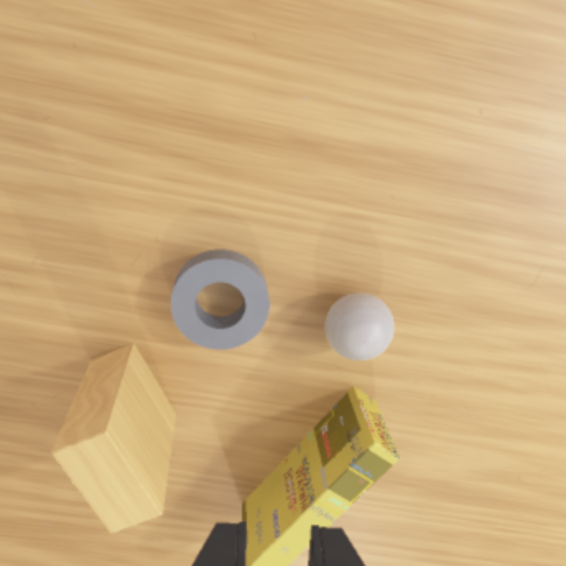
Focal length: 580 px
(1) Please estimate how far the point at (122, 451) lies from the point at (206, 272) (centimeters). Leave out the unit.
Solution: 11.6
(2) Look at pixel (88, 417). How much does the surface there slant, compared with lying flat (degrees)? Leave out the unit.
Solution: 90
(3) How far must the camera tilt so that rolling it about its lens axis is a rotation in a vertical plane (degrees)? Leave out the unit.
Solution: 68
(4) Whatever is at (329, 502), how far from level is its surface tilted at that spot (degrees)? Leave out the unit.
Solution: 1
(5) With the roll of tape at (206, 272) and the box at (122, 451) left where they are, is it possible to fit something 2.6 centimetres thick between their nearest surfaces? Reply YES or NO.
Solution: YES.
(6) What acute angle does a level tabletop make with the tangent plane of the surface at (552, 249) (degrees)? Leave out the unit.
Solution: 0
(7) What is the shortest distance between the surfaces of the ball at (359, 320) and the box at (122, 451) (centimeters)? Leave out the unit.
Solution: 12.1
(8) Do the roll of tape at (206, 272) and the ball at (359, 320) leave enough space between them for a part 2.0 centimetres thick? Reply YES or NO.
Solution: YES.
